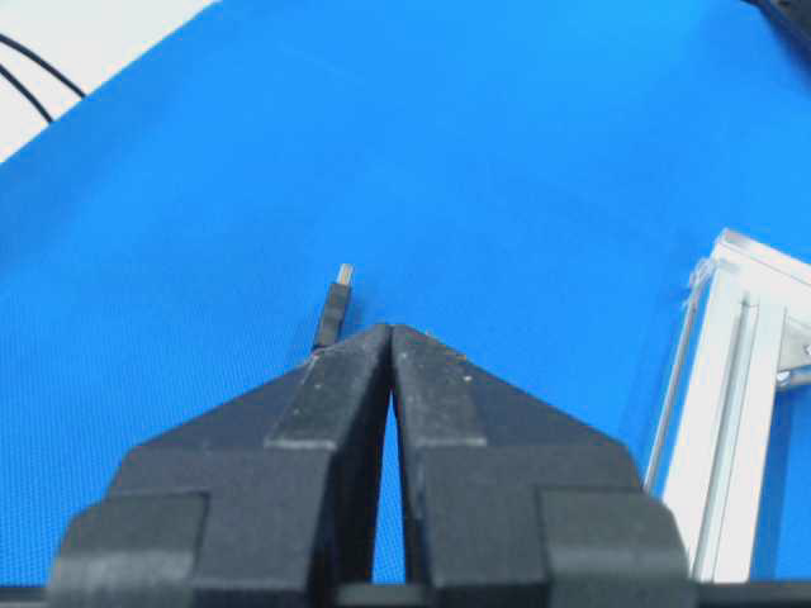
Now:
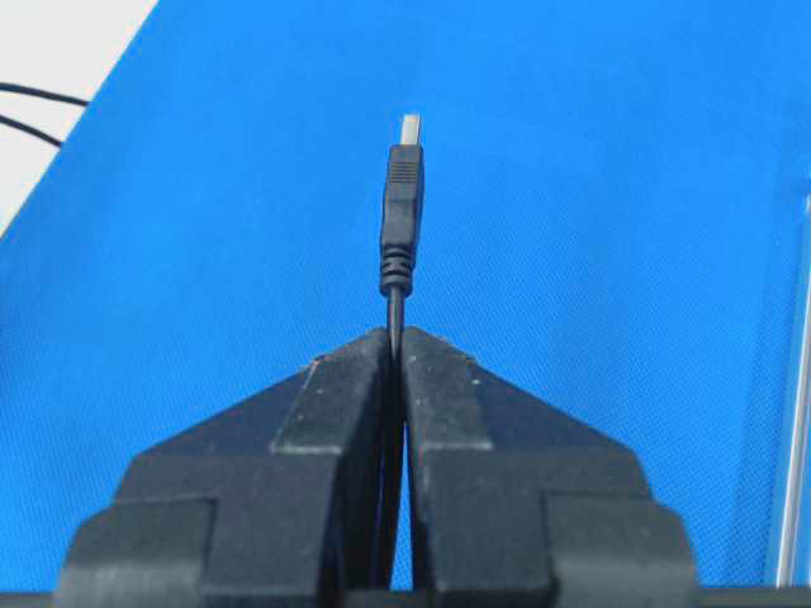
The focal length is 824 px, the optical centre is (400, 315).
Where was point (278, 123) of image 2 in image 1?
[258, 156]
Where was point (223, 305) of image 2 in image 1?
[177, 280]
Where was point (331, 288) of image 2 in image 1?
[276, 288]
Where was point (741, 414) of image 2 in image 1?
hidden
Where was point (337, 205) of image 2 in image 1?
[295, 228]
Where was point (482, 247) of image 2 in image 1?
[412, 286]
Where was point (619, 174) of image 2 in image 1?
[536, 259]
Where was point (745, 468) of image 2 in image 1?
hidden
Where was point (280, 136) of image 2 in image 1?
[258, 166]
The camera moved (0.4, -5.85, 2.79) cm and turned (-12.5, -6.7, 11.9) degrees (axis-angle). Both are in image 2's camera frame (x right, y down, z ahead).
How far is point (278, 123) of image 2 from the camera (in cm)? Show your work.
Match in image 1: (258, 156)
Lens distortion: small
Corrected for the turn = (258, 156) rotated by (12.5, 6.7, -11.9) degrees = (299, -11)
Disparity in y = -11 − 123 = -134 px
Pixels from centre = -11 − 315 = -326 px
Depth = (focal length × move down − pixels from centre × move ahead) / disparity = (824 × (-5.85) − (-326) × 2.79) / (-134) = (-4820.4 − (-909.54)) / (-134) = -3910.86 / (-134) = 29.2 cm
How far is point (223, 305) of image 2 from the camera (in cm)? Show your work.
Match in image 1: (177, 280)
Lens distortion: small
Corrected for the turn = (177, 280) rotated by (12.5, 6.7, -11.9) degrees = (252, 137)
Disparity in y = 137 − 305 = -168 px
Pixels from centre = 137 − 315 = -178 px
Depth = (focal length × move down − pixels from centre × move ahead) / disparity = (824 × (-5.85) − (-178) × 2.79) / (-168) = (-4820.4 − (-496.62)) / (-168) = -4323.78 / (-168) = 25.7 cm
